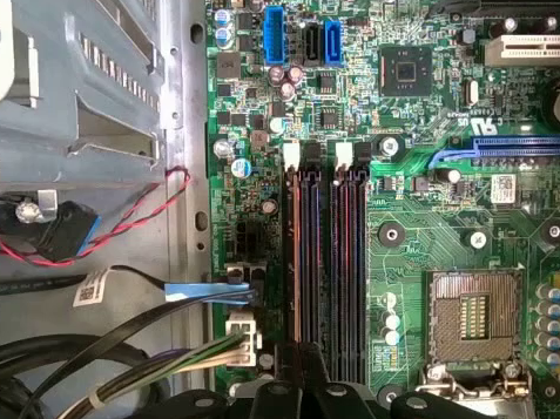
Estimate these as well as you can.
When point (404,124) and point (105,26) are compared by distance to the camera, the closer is point (105,26).
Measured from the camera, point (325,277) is 20 centimeters away.
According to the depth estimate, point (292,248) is 20 centimeters from the camera.
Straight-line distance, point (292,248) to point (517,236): 10 centimeters.
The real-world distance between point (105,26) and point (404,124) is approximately 13 centimeters.
